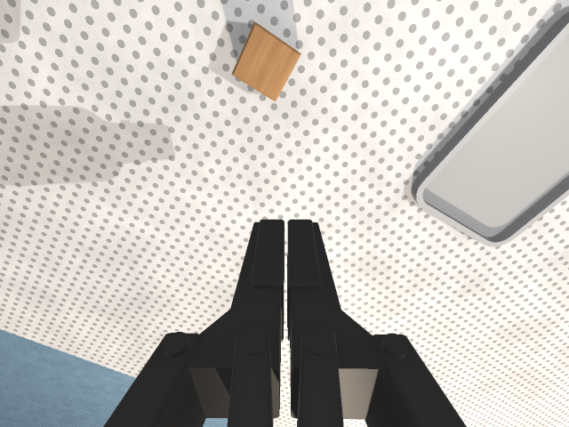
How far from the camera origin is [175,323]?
1.050ft

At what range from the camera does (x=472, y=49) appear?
0.583ft

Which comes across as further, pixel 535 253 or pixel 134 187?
pixel 535 253

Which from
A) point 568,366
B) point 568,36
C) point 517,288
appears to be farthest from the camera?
point 568,366

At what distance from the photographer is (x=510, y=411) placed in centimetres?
42.2

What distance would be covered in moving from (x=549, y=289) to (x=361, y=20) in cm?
32.4

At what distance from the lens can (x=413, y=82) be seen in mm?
188

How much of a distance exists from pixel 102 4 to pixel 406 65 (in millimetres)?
193

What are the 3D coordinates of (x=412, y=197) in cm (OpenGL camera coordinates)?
(10.7, 1.4, -23.3)

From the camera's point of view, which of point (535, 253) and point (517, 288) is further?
point (517, 288)

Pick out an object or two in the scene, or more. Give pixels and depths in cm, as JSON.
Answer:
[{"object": "cube", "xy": [265, 62], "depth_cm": 15.6}, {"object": "tray", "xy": [508, 150], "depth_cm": 20.9}]

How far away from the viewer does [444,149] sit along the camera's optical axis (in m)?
0.209

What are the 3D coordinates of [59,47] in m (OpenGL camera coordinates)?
(-0.145, 0.107, -0.179)

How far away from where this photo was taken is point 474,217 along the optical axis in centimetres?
24.0

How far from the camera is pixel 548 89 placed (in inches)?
7.36

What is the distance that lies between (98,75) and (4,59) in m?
0.059

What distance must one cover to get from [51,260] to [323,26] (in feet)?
1.038

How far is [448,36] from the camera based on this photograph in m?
0.174
